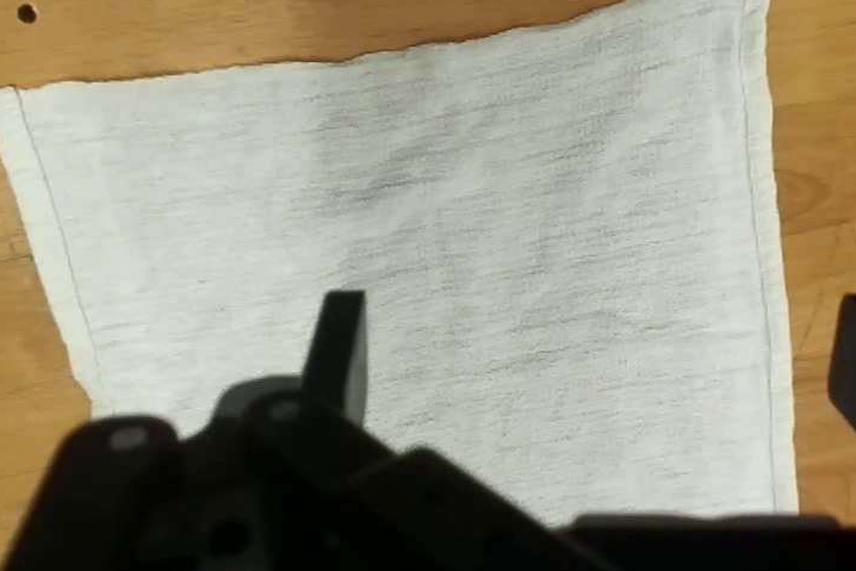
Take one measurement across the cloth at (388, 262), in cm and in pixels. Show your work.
Actual span: about 40.2 cm
Edge pixels: (42, 283), (778, 239)
Apparent span = sqrt((778 - 42)^2 + (283 - 239)^2) = 737 px
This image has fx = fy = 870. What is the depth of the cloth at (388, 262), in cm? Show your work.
Distance from the camera = focal length * actual span / apparent span = 870 * 40.2 / 737 = 47.5 cm
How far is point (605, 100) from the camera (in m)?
0.465
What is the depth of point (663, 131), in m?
0.474
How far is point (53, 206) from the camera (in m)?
0.441
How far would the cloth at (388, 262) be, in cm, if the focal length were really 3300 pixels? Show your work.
Distance from the camera = focal length * actual span / apparent span = 3300 * 40.2 / 737 = 180.0 cm
